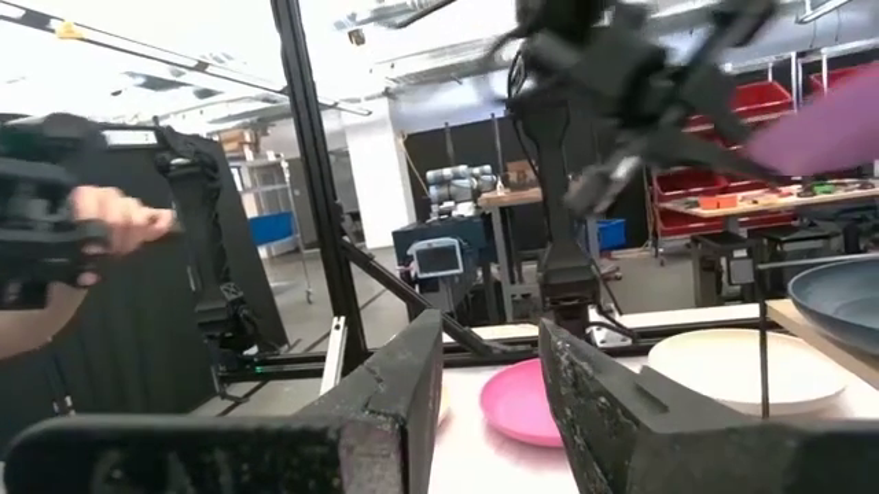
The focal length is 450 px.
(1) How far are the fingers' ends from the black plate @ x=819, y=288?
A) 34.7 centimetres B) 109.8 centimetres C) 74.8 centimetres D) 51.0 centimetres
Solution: A
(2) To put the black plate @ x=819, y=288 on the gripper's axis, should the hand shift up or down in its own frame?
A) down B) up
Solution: A
